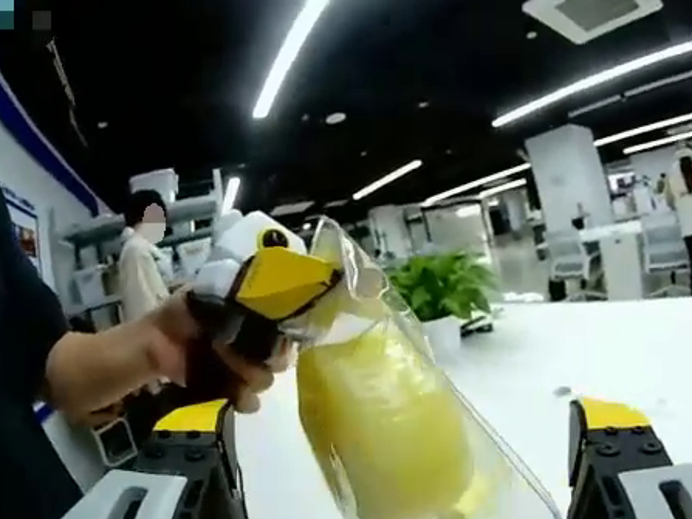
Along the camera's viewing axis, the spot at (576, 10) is 1.34 m out.
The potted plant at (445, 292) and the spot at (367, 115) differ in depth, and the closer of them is the potted plant at (445, 292).
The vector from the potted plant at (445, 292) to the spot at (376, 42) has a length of 2.48 m.
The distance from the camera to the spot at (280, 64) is 2.11 m.
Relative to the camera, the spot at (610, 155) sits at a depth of 4.18 m.
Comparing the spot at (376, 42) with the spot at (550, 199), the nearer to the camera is the spot at (376, 42).
